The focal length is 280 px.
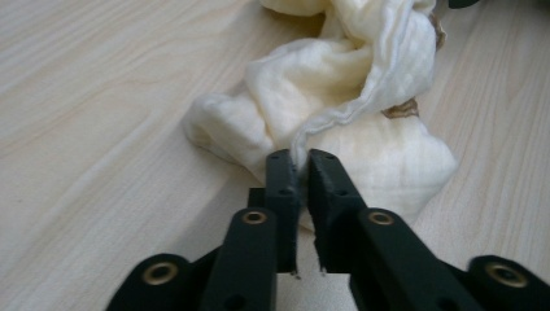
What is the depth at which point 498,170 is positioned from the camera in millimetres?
153

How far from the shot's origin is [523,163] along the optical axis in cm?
15.7

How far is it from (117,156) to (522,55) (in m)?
0.269

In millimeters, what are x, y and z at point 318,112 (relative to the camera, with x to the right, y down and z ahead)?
(17, -17, 112)

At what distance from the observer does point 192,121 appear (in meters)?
0.124

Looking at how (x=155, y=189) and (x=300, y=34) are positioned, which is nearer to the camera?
(x=155, y=189)

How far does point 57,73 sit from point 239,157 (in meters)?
0.111

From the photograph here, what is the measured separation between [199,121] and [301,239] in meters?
0.060

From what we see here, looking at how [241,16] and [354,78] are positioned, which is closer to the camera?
[354,78]

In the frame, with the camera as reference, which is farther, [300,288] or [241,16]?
[241,16]

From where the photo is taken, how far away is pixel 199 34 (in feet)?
0.547

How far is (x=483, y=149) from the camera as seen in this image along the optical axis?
15.8cm

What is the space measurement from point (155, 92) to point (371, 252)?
12.9 cm

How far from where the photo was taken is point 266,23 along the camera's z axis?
0.587 ft

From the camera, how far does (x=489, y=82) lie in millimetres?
184

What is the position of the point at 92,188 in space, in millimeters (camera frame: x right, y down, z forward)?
(-78, 14, 120)

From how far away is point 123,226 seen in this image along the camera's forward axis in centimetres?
11.5

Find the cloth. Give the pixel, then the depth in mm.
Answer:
[337,83], 111 mm
